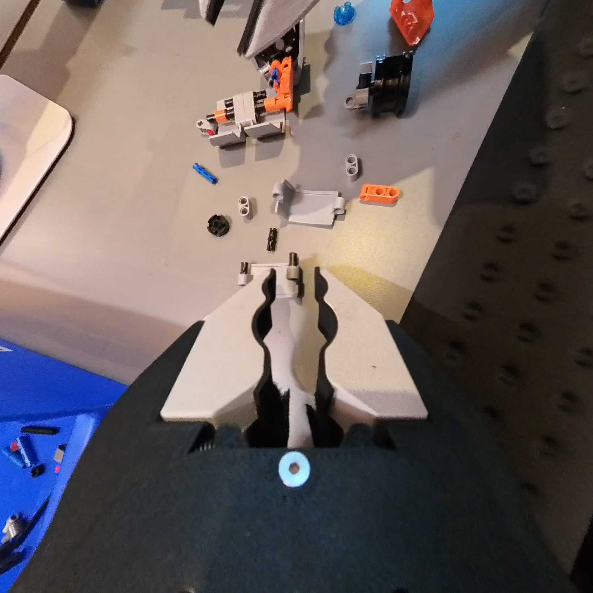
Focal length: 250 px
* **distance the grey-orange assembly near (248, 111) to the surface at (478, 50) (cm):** 16.0
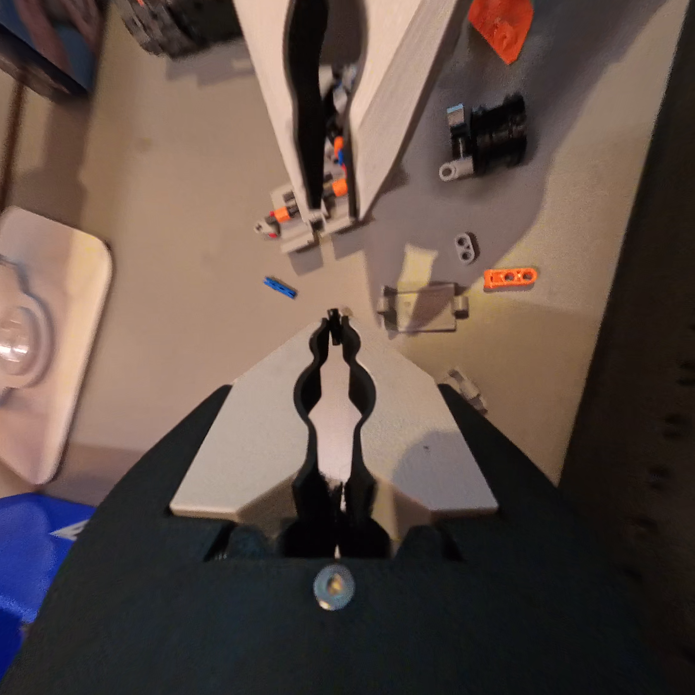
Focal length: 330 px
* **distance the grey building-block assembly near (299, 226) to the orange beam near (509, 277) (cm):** 12.7
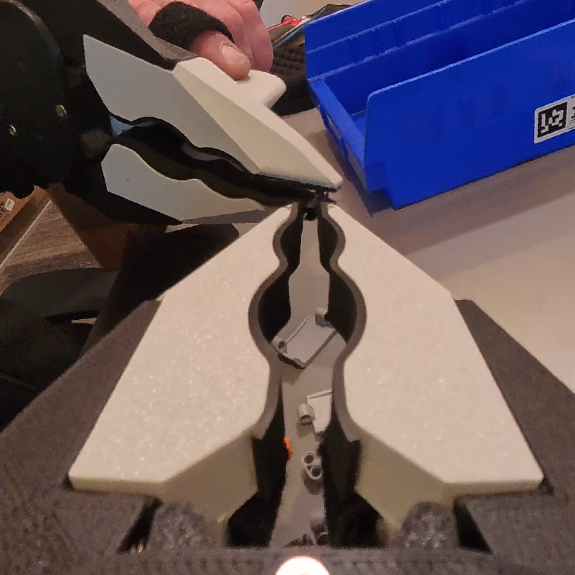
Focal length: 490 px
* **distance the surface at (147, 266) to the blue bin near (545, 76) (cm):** 32.4
